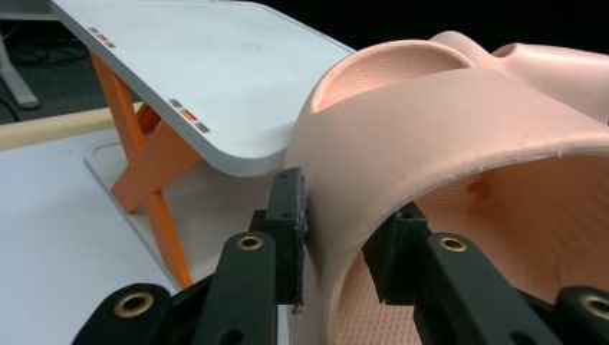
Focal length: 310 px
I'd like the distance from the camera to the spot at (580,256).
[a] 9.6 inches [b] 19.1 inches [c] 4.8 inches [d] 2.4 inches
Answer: c
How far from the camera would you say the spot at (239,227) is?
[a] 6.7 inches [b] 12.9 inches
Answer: b
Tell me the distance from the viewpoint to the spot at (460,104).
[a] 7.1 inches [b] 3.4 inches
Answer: b
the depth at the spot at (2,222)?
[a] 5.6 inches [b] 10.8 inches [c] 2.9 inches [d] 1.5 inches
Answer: b
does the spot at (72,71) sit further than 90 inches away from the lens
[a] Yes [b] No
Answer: b
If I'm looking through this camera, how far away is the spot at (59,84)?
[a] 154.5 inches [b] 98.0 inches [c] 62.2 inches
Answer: c
